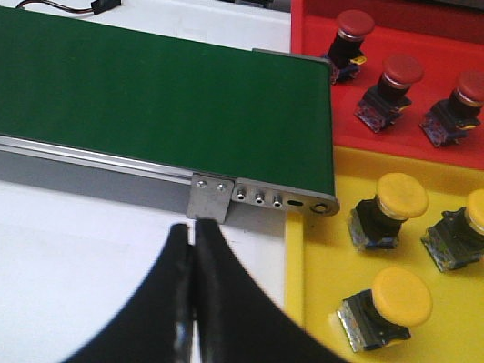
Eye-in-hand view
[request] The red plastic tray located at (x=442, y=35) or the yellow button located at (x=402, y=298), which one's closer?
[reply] The yellow button
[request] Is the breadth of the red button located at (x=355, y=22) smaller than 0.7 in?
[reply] No
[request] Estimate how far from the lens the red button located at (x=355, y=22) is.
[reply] 46.1 cm
